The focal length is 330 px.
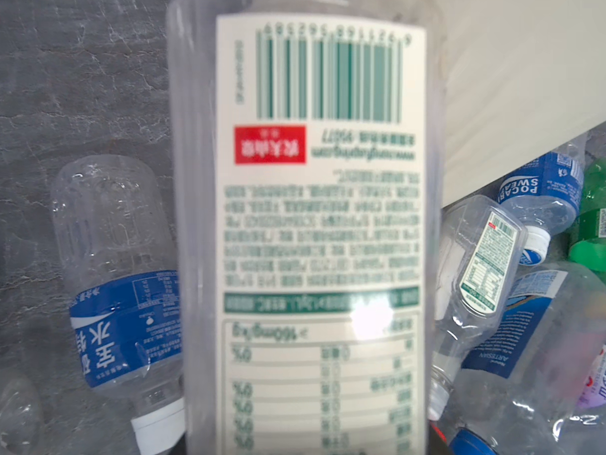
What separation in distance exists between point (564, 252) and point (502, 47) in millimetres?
328

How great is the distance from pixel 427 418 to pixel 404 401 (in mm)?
10

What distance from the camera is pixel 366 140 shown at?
0.200ft

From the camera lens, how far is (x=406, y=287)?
64mm

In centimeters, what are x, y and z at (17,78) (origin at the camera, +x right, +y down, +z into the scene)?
(-22.1, -10.7, 26.6)

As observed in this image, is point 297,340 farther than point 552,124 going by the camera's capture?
No

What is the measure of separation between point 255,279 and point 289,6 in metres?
0.045

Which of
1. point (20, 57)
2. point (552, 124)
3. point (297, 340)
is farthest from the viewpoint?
point (20, 57)

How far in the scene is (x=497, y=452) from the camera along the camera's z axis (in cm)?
22.2

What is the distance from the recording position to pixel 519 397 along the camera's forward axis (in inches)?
8.74

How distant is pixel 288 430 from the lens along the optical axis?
61mm

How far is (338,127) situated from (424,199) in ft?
0.069

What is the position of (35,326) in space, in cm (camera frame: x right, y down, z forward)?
(-17.4, 6.1, 21.6)

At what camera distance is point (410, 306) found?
0.064 m

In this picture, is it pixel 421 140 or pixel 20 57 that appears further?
pixel 20 57

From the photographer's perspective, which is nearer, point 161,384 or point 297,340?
point 297,340

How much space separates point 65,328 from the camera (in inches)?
8.65

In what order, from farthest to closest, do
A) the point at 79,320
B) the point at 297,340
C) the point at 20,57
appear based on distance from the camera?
the point at 20,57, the point at 79,320, the point at 297,340

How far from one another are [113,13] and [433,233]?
1.162 feet

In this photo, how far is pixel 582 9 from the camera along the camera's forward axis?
3.96 inches

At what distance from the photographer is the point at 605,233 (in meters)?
0.312

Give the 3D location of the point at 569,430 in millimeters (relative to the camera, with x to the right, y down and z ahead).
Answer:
(197, 141, 241)

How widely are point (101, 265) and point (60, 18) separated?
9.14 inches
